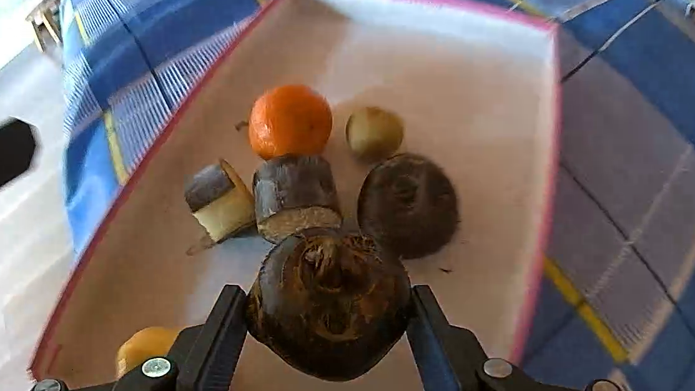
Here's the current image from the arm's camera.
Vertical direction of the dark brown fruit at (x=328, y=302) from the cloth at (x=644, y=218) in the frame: down
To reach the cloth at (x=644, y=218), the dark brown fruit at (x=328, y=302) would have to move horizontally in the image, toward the right.
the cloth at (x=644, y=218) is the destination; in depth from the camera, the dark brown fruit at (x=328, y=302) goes farther
